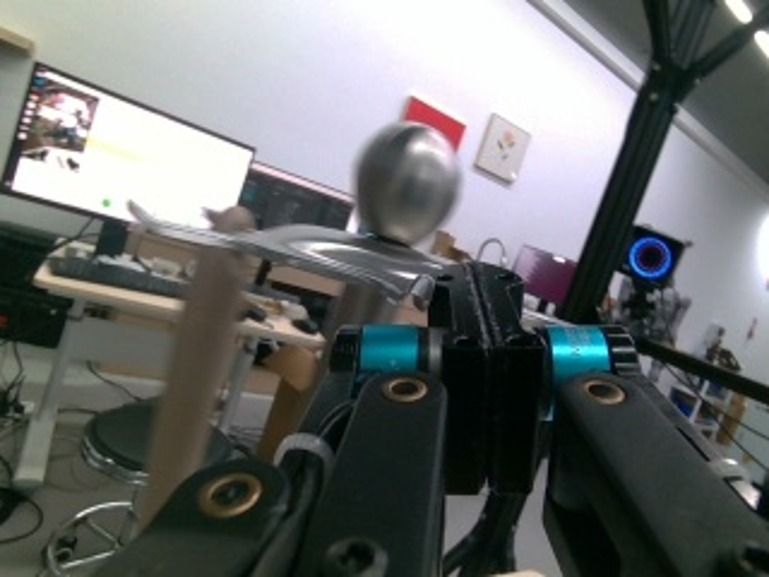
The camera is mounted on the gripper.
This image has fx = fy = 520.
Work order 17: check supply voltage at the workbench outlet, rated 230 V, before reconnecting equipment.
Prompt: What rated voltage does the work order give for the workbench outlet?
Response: 230 V

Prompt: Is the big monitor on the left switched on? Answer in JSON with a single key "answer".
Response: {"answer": "yes"}

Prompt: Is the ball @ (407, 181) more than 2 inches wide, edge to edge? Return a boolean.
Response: false

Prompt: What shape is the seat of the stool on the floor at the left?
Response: The stool's seat is round.

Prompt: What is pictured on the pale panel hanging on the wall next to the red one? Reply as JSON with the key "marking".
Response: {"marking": "a flower-like design"}

